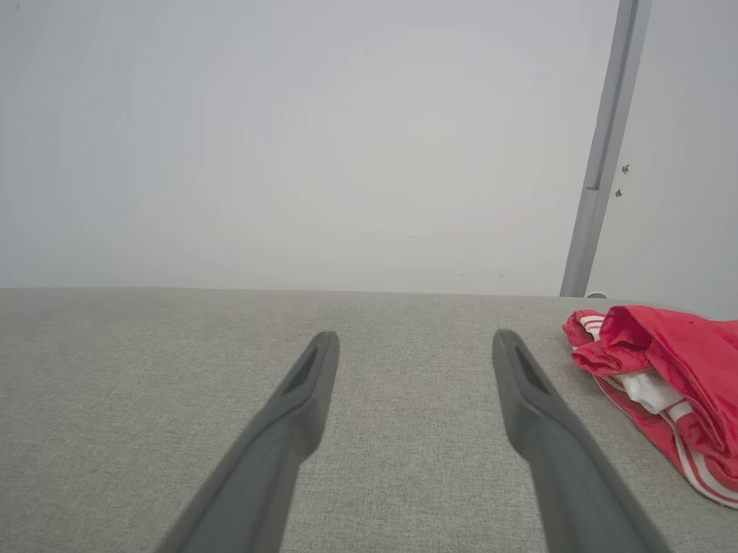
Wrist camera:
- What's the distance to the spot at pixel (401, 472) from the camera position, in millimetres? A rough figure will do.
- The camera is 226 mm from the spot at pixel (401, 472).
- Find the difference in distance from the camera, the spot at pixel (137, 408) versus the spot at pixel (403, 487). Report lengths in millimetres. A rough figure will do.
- By about 69 mm.
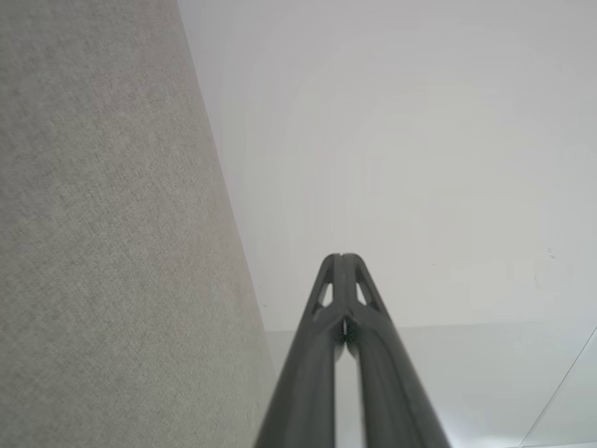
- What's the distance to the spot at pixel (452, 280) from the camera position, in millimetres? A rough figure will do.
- The camera is 636 mm from the spot at pixel (452, 280).
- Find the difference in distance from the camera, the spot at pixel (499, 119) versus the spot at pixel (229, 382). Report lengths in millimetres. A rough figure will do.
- By about 82 mm.
